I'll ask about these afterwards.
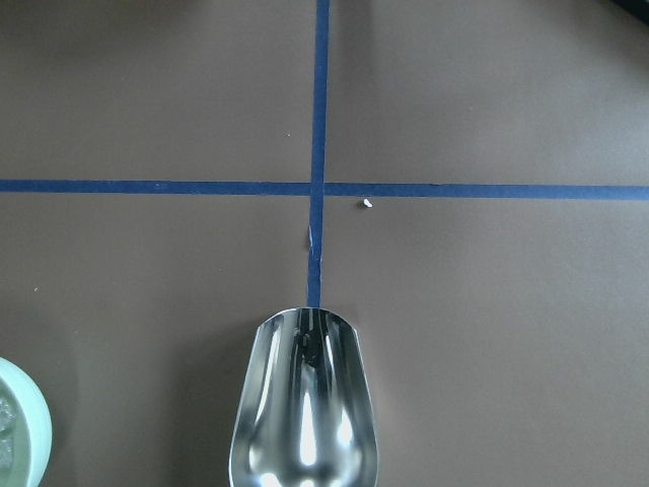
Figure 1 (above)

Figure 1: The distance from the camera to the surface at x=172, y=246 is thirty-six centimetres.
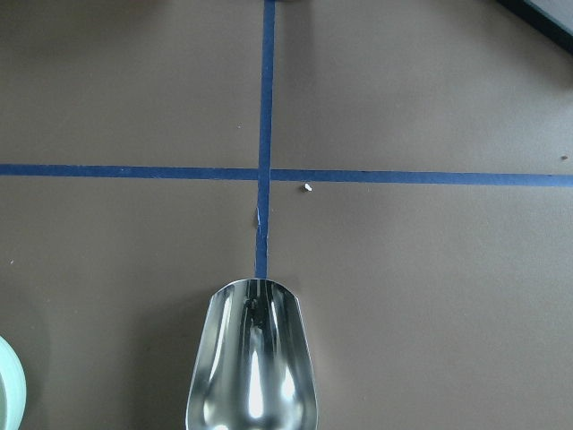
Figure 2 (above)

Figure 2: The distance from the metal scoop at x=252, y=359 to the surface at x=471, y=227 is twenty-one centimetres.
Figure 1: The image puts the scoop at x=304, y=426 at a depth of thirty-two centimetres.
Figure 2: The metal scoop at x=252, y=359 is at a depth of thirty-two centimetres.
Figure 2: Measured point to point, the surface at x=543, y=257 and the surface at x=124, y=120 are thirty-eight centimetres apart.
